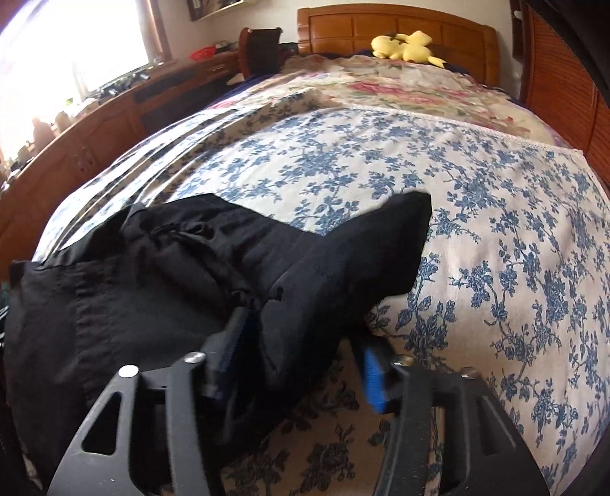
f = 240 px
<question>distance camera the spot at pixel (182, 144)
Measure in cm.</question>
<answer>I'd estimate 47.2 cm.</answer>
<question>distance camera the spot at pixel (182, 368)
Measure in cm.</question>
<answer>I'd estimate 6.4 cm.</answer>
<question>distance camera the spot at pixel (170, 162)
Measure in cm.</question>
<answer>I'd estimate 38.5 cm.</answer>
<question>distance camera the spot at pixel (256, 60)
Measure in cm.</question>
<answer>I'd estimate 96.3 cm.</answer>
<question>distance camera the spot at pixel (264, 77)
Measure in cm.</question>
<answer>I'd estimate 96.6 cm.</answer>
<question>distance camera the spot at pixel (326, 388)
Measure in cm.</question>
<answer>I'd estimate 13.0 cm.</answer>
